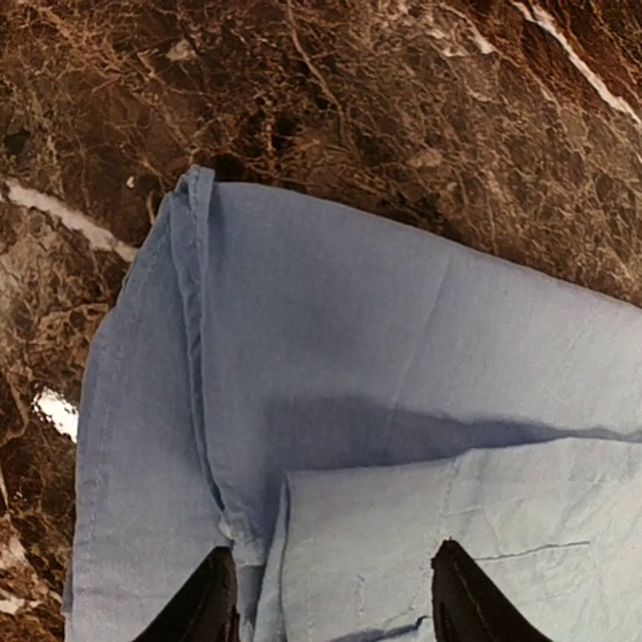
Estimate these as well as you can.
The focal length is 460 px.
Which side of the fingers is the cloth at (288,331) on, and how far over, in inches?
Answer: Left by 0.5 in
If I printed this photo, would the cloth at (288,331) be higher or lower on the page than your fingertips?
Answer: Higher
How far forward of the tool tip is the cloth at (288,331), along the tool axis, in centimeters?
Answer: About 5.0 cm
